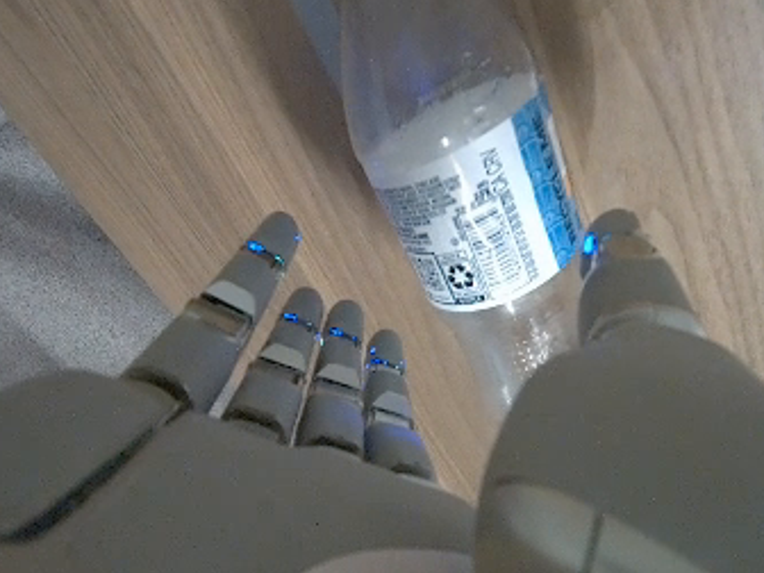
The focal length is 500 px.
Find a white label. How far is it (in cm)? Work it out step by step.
Pixel: (480, 208)
Opposite edges: (409, 254), (564, 177)
Apparent size = √((564 − 409)² + (254 − 177)²) = 173 px
True size ≈ 5.6 cm
Depth = focal length × true size ÷ apparent size = 500 × 5.6 ÷ 173 = 16.2 cm
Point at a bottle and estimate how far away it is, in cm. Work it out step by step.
Pixel: (446, 108)
Opposite edges: (368, 176), (548, 112)
Apparent size = √((548 − 368)² + (176 − 112)²) = 191 px
True size ≈ 5.9 cm
Depth = focal length × true size ÷ apparent size = 500 × 5.9 ÷ 191 = 15.4 cm
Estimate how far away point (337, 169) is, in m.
0.25
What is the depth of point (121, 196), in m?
0.34
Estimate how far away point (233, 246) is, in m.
0.32
